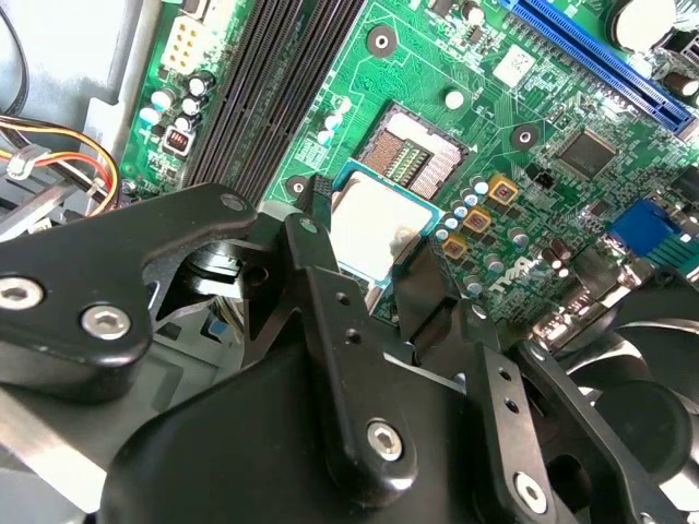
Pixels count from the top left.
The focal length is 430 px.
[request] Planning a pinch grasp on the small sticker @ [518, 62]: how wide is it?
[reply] About 1.1 centimetres
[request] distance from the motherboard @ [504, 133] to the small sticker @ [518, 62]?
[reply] About 2.9 centimetres
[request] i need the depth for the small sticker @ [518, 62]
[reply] About 17.3 centimetres
